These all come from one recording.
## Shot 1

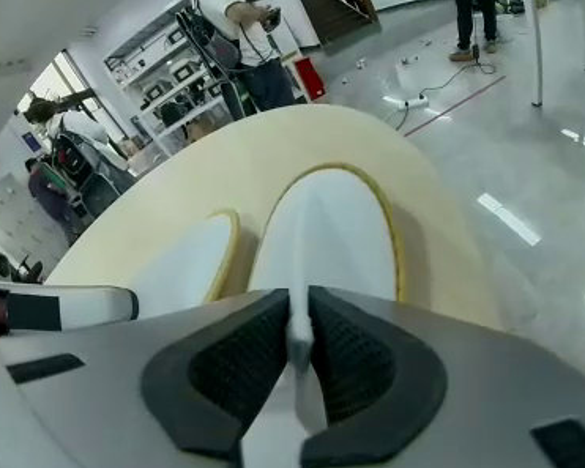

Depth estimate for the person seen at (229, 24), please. 87 cm
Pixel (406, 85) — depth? 179 cm
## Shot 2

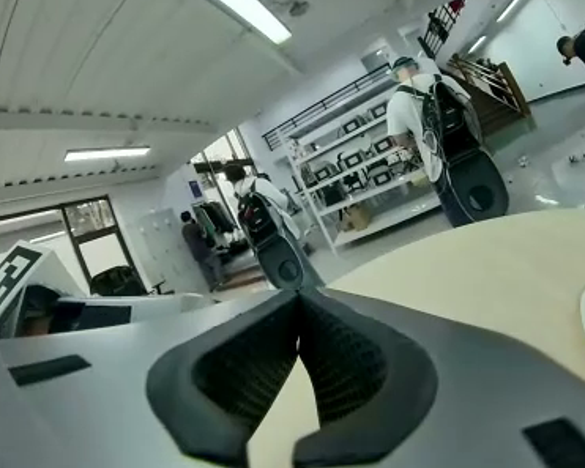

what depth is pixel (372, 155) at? 296 cm
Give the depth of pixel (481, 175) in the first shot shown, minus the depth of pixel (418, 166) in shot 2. -192 cm
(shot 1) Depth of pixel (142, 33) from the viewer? 191 cm
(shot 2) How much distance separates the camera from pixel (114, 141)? 292 cm
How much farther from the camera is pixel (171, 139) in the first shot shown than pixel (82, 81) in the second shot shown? 172 cm
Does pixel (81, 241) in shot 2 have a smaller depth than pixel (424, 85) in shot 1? no
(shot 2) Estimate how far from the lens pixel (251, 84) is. 322 cm
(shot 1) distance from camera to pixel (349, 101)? 218 cm
